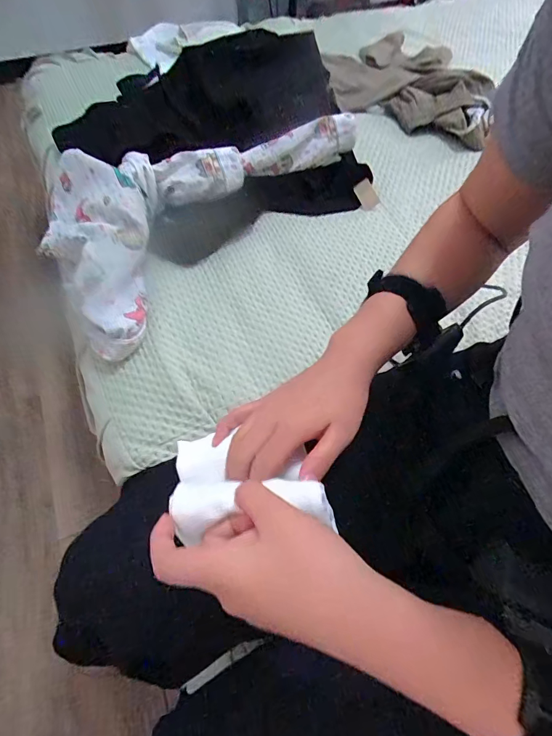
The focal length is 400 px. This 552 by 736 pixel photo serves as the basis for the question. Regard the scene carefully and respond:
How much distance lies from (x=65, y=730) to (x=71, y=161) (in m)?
0.975

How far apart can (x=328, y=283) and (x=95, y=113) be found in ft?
2.161

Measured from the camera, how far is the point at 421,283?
0.383 m

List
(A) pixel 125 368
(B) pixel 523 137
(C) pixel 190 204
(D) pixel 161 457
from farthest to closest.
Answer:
(C) pixel 190 204 > (A) pixel 125 368 > (D) pixel 161 457 > (B) pixel 523 137

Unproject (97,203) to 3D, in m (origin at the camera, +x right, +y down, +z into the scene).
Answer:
(-0.266, -0.246, 0.593)

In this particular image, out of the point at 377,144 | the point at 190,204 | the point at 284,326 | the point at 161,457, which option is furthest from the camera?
the point at 377,144

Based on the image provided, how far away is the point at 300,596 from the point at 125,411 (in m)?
0.374

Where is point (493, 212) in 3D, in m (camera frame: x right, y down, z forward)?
(0.204, -0.145, 0.372)

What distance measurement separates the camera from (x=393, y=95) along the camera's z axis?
2.926 ft

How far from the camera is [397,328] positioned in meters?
0.354

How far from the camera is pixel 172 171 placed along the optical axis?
25.65 inches

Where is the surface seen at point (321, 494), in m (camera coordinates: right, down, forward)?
(0.032, 0.087, 0.275)

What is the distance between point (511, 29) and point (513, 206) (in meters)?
1.250

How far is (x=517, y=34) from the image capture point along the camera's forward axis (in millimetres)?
1160

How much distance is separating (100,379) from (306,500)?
387 millimetres

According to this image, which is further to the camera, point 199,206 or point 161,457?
point 199,206

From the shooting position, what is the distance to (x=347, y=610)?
0.679 feet

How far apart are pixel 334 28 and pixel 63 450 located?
129.4 centimetres

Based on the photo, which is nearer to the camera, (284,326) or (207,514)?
(207,514)

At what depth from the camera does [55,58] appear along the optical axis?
93.8 cm

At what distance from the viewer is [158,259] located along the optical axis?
61.1cm

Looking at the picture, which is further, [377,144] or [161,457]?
[377,144]

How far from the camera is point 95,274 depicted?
543 mm
